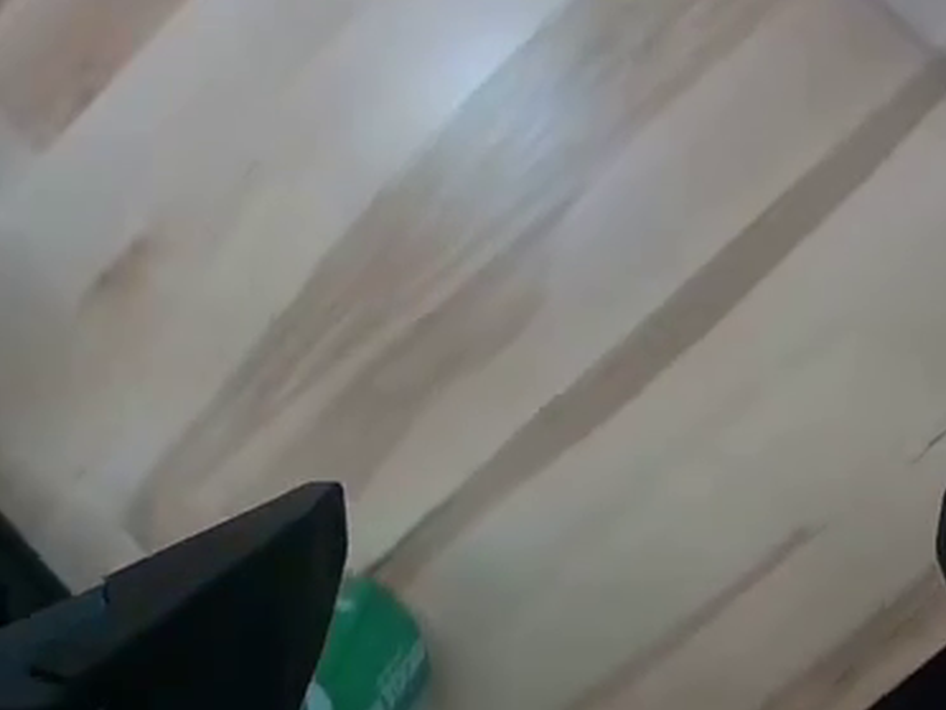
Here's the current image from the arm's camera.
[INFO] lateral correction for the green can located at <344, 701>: Left.
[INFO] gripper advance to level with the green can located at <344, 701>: 9.0 centimeters.
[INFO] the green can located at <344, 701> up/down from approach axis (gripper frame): 11.1 centimeters down.
